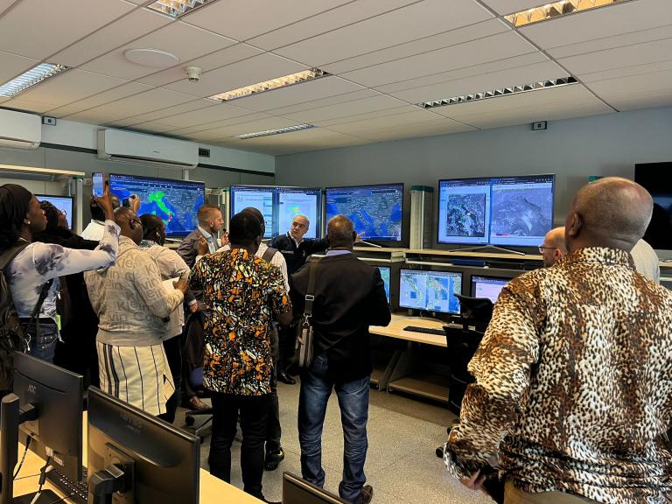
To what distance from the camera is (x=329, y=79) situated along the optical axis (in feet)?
11.9

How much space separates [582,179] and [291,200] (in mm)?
3134

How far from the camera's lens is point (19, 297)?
2.02 m

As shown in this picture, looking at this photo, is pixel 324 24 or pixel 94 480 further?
pixel 324 24

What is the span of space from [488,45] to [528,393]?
2.33m

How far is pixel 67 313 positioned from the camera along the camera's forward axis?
2.75m

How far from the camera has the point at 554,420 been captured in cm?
114

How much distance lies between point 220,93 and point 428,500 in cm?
325

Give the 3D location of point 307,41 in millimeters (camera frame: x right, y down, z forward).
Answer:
(-161, -1194, 2898)

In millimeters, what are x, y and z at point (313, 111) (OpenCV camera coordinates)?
(-201, -1266, 4605)

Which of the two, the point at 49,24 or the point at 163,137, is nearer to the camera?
the point at 49,24

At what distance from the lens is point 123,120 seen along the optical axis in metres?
5.18

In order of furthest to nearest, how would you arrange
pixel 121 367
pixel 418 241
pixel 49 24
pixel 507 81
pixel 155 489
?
pixel 418 241, pixel 507 81, pixel 49 24, pixel 121 367, pixel 155 489

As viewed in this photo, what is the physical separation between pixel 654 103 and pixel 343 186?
3110mm

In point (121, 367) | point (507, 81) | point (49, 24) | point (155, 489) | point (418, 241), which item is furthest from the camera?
point (418, 241)

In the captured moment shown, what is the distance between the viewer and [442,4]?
2.40 meters

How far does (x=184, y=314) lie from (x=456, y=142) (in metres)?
3.52

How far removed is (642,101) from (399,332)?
2673 millimetres

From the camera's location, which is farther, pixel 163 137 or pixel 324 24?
pixel 163 137

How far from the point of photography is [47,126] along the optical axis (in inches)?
203

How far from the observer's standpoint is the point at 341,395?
2.48m

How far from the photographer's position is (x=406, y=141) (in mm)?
5887

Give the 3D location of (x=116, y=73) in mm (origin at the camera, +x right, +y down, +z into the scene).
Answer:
(-1534, -1246, 3576)
